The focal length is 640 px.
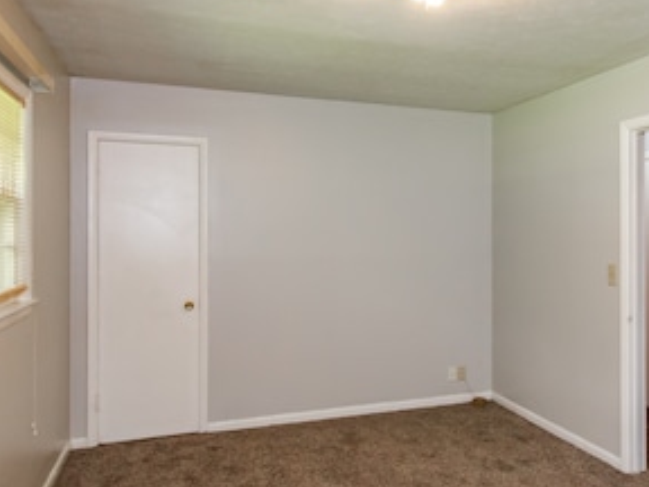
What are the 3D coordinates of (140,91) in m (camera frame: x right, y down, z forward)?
(-1.15, -1.02, 4.55)

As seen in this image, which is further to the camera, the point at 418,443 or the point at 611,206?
the point at 418,443

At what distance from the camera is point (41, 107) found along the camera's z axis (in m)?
3.57

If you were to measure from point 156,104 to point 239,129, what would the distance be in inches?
21.4

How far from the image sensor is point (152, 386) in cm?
466

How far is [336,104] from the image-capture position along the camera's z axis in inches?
190

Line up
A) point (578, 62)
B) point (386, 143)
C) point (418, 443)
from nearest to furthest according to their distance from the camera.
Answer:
point (578, 62), point (418, 443), point (386, 143)

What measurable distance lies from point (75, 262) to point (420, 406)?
2.59 metres

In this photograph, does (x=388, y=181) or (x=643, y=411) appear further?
(x=388, y=181)

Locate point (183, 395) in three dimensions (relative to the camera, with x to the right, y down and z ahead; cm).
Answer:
(-88, 101, 469)

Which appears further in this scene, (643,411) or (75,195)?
(75,195)

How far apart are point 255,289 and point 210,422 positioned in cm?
93

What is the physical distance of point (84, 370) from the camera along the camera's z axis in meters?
4.57

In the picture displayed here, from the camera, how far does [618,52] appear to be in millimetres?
3133

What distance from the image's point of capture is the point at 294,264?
4806mm

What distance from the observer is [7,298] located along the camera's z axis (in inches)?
118

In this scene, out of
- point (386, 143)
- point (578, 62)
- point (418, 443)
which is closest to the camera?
point (578, 62)

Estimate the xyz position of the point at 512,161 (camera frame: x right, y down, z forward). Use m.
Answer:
(1.45, -0.63, 4.71)

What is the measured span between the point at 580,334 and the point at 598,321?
23 cm

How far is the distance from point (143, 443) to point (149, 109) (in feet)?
7.11

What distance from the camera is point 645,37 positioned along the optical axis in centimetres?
284

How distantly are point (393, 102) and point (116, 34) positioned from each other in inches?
80.8

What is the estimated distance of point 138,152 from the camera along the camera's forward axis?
4573 mm
